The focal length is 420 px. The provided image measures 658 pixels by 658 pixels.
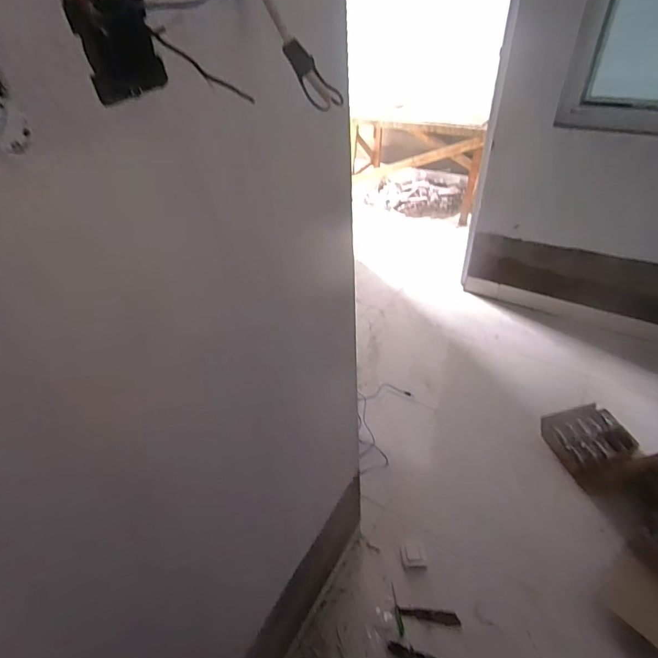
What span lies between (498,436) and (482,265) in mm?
936

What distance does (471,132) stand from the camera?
95.22 inches

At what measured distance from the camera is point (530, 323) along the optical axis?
2.071m

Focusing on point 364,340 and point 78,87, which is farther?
point 364,340

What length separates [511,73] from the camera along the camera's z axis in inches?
65.36

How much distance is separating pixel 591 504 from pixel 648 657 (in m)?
0.432

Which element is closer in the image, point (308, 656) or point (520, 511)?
point (308, 656)

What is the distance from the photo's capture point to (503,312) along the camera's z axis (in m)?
2.146

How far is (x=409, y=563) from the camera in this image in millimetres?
1410

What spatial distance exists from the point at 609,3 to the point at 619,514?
5.488 feet

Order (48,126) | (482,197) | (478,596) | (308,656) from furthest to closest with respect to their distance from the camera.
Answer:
(482,197) → (478,596) → (308,656) → (48,126)

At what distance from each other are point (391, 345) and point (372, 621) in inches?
46.25

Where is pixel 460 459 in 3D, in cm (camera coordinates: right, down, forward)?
(50.1, 50.1, 165.1)

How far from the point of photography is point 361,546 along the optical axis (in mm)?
1427

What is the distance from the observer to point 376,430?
66.13 inches

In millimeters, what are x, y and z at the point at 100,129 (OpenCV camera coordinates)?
(-167, -146, 302)

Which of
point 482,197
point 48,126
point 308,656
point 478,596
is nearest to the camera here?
point 48,126

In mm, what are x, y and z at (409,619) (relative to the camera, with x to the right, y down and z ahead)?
(242, 890, 1312)

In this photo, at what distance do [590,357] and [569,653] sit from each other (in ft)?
3.539

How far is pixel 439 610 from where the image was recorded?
1.324 meters

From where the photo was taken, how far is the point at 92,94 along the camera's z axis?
0.949 feet

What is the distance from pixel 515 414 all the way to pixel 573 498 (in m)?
0.341

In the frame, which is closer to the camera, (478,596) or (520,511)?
(478,596)
